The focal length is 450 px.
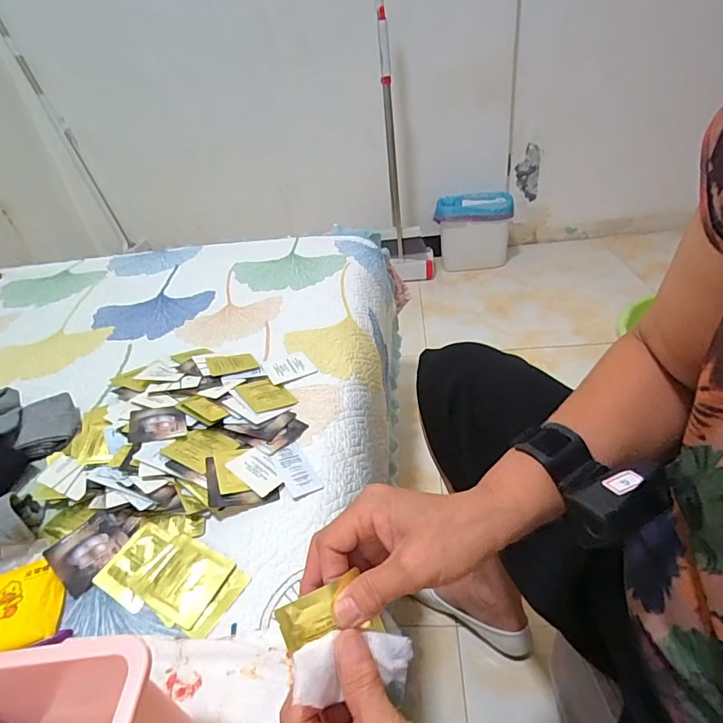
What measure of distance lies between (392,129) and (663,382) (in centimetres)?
158.0

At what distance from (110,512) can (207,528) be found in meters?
0.10

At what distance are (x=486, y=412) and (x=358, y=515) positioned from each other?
421mm

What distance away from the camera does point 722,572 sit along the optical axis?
0.25m

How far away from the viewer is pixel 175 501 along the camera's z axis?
1.469ft

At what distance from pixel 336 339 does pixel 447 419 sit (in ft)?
0.68

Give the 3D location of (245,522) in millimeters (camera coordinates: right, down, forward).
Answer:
(-113, 157, 435)

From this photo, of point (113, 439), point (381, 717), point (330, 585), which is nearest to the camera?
point (381, 717)

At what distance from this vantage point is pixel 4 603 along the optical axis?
382 millimetres

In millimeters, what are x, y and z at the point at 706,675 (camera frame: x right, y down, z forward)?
(211, 192, 273)

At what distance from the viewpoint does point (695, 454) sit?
0.876ft

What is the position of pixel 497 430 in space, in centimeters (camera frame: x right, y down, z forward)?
(20.3, 10.3, 66.8)

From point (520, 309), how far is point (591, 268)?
37.7 centimetres

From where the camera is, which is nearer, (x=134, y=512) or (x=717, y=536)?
(x=717, y=536)

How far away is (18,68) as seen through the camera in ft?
5.20

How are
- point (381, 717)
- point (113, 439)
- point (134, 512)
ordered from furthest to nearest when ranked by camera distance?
point (113, 439) > point (134, 512) > point (381, 717)

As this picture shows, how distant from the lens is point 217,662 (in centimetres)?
32.9

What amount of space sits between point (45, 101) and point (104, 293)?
4.273 ft

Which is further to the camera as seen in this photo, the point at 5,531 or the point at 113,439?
the point at 113,439

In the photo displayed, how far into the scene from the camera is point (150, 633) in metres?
0.36

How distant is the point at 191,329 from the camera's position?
2.439 feet

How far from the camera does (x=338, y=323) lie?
0.71 meters

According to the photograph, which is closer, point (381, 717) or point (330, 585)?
point (381, 717)
